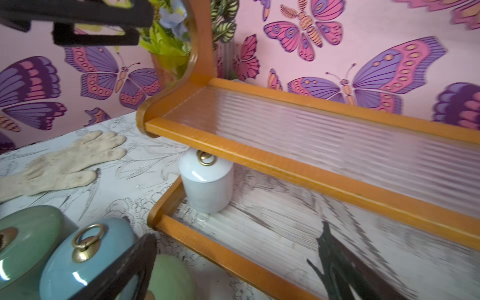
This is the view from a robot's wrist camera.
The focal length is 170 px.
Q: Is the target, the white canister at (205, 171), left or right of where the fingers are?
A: left
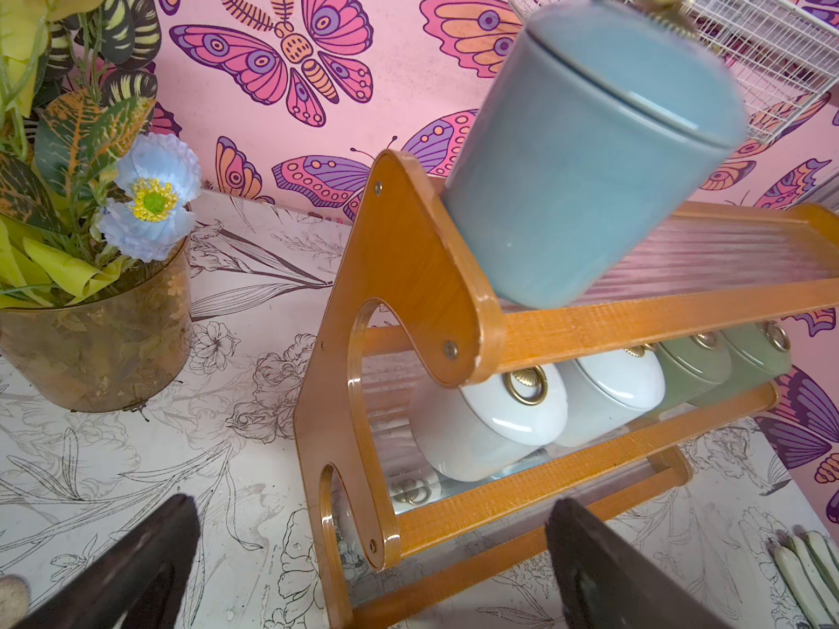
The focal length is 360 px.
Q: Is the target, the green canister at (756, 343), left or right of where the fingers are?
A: right
